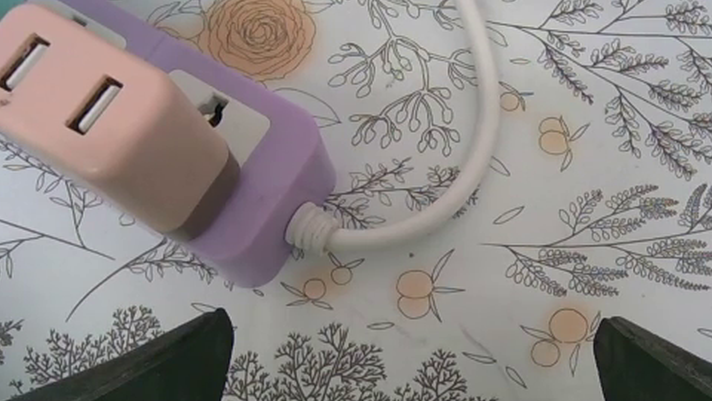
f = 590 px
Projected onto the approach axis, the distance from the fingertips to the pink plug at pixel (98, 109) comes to 0.9 centimeters.
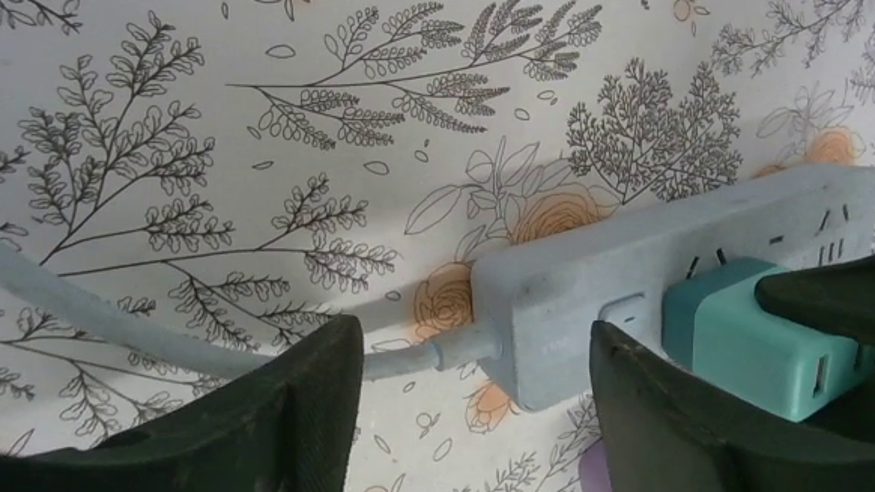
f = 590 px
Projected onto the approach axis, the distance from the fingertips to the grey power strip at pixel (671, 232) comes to 4.1 centimeters.
